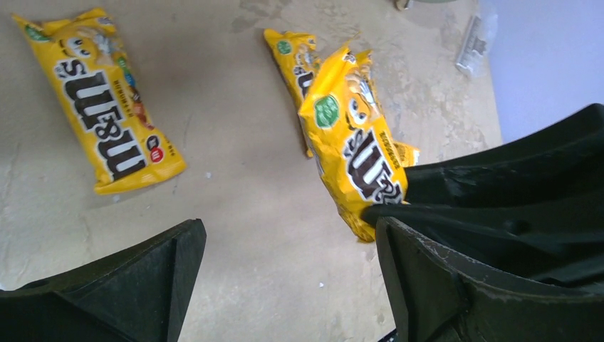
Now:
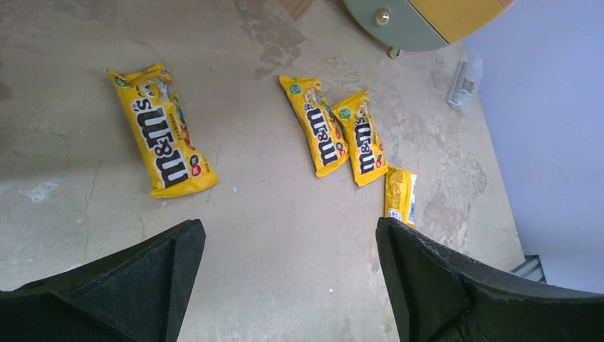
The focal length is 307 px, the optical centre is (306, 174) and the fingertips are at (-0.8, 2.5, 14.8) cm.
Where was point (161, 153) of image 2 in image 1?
[105, 135]
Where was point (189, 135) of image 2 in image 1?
[145, 110]
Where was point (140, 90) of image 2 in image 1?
[66, 46]
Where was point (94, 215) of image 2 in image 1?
[15, 218]
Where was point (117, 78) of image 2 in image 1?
[28, 27]
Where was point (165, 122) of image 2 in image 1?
[109, 93]
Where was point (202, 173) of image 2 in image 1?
[165, 158]
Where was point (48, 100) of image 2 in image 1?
out of view
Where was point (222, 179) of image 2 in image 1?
[192, 163]
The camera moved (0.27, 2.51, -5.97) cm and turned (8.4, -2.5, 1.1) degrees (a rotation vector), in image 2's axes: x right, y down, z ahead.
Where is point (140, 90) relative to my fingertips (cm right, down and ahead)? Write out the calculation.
Same point in image 1: (66, 46)
Lens distortion: small
Corrected for the turn = (66, 46) rotated by (-8.4, 2.5, -1.1) degrees = (95, 103)
Shift in x = 95 - 140 = -45 px
Pixels from centre = 95 - 306 = -211 px
Depth = (focal length * move right - pixels from centre * move ahead) / shift = (307 * 0.27 - (-211) * (-5.97)) / (-45) = (82.89 - 1259.67) / (-45) = -1176.78 / (-45) = 26.2 cm
Right of the camera = (x - centre x) * depth / focal length = (140 - 306) * 26.2 / 307 = -14.2 cm
Down from the camera = (y - centre y) * depth / focal length = (90 - 174) * 26.2 / 307 = -7.2 cm
From the fingertips = (right, down, depth) - fingertips = (-14.2, -7.2, 26.2) - (-0.8, 2.5, 14.8) = (-13.4, -9.7, 11.4) cm
Is that point where the fingertips would close? no
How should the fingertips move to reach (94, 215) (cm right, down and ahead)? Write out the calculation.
Same point in image 1: (15, 218)
Lens distortion: small
Corrected for the turn = (15, 218) rotated by (-8.4, 2.5, -1.1) degrees = (32, 268)
Shift in x = 32 - 94 = -62 px
Pixels from centre = 32 - 306 = -274 px
Depth = (focal length * move right - pixels from centre * move ahead) / shift = (307 * 0.27 - (-274) * (-5.97)) / (-62) = (82.89 - 1635.78) / (-62) = -1552.89 / (-62) = 25.0 cm
Right of the camera ≈ -17.6 cm
Down from the camera ≈ 3.5 cm
From the fingertips = (right, down, depth) - fingertips = (-17.6, 3.5, 25.0) - (-0.8, 2.5, 14.8) = (-16.8, 1.0, 10.2) cm
Is that point where the fingertips would close? no
